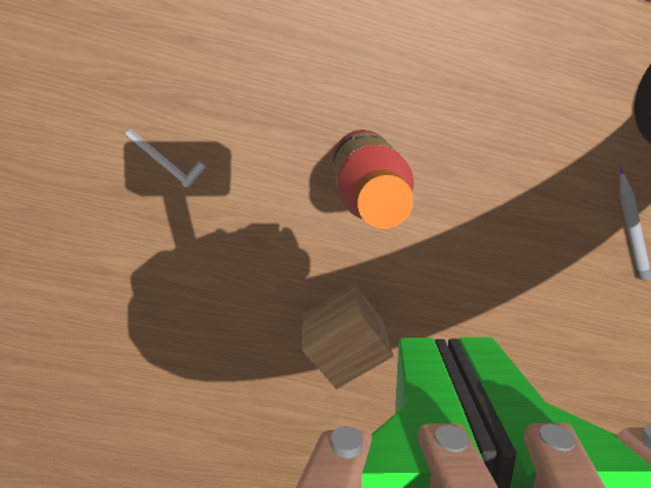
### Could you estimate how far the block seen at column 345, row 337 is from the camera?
0.345 metres

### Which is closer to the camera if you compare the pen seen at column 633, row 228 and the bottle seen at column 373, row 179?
the bottle

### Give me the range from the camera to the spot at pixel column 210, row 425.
0.441 metres

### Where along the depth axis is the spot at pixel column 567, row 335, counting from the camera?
0.414 metres

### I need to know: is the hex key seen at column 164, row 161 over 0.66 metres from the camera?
no

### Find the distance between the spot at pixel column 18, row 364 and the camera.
0.407 metres

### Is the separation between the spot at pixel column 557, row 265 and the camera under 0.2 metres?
no

